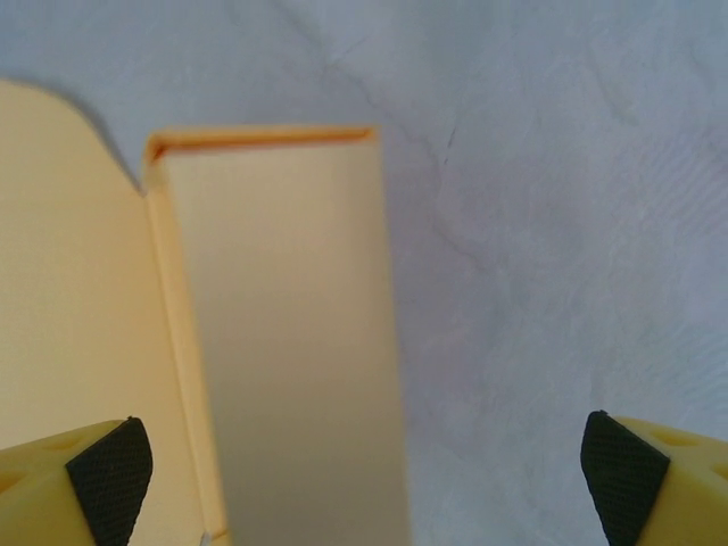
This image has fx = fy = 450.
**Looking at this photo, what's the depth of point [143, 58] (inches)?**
approximately 6.1in

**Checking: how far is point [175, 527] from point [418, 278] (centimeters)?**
approximately 14.8cm

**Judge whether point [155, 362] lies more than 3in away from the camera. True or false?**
true

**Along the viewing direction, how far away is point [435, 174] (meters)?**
approximately 0.212m

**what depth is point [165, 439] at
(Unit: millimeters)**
approximately 174mm

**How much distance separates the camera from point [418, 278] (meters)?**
approximately 0.215m

